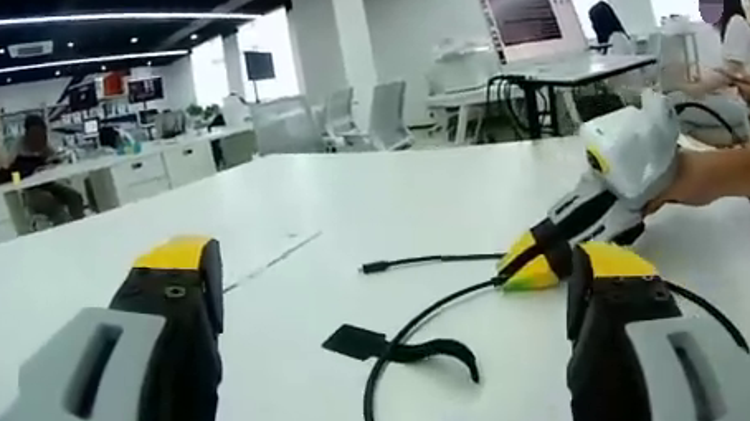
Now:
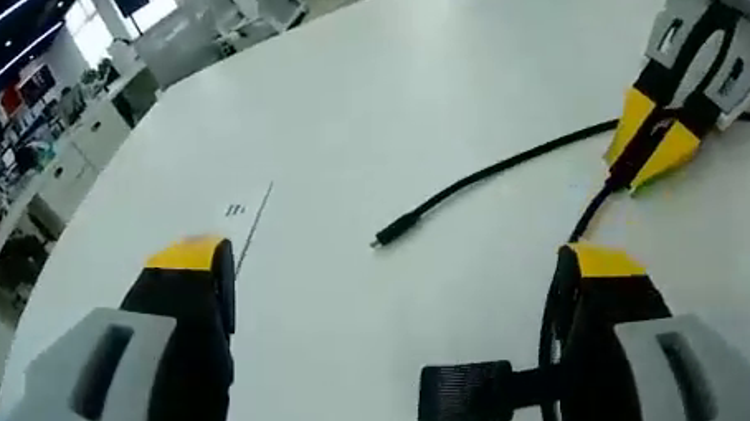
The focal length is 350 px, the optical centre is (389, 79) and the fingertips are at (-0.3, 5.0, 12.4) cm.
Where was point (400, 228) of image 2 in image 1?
[377, 268]
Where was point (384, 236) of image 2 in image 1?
[366, 268]
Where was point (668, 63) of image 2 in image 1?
[556, 221]
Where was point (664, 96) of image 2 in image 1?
[544, 240]
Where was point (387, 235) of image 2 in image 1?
[368, 268]
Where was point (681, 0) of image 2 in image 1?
[586, 184]
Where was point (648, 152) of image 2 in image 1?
[519, 270]
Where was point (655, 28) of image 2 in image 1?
[561, 199]
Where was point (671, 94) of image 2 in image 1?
[549, 240]
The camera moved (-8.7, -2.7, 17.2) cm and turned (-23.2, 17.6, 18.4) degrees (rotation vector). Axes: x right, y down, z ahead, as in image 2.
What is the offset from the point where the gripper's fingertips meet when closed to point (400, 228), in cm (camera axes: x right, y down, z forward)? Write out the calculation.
In image 1: (377, 268)
Lens distortion: too large to triangulate
Depth: about 20.9 cm
Right of the camera: about 0.7 cm
Down from the camera: about 9.5 cm
From the fingertips = (right, down, depth) - fingertips = (0.7, 9.5, 20.9) - (-0.3, 5.0, 12.4) = (1.0, 4.5, 8.5) cm
Between the fingers? no
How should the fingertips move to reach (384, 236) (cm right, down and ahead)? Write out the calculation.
In image 1: (366, 268)
Lens distortion: too large to triangulate
Depth: about 20.6 cm
Right of the camera: about -0.4 cm
Down from the camera: about 10.0 cm
From the fingertips = (right, down, depth) - fingertips = (-0.4, 10.0, 20.6) - (-0.3, 5.0, 12.4) = (-0.1, 5.0, 8.2) cm
Between the fingers? no
